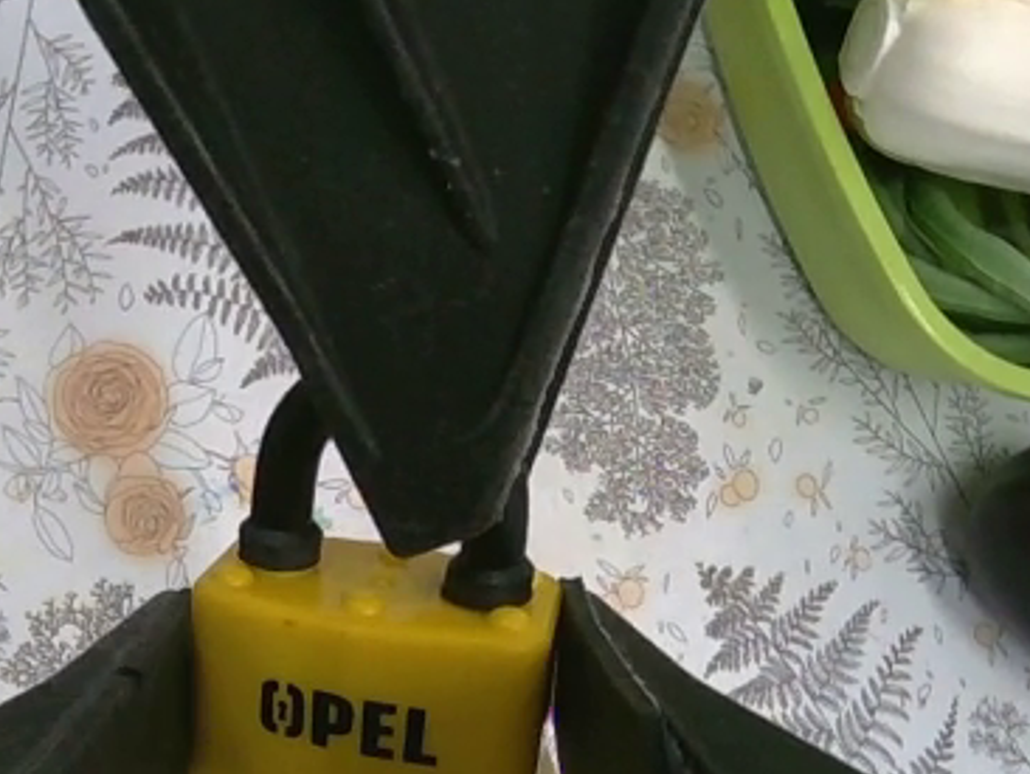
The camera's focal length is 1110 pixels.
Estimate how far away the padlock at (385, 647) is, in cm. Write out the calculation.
Real size ≈ 4.2 cm
Opposite edges: (194, 642), (551, 652)
Size in the image = √((551 - 194)² + (652 - 642)²) = 357 px
Distance = focal length · real size / size in the image = 1110 · 4.2 / 357 = 13.1 cm
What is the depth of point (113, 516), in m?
0.369
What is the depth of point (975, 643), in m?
0.409
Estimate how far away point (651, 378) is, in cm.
40.3
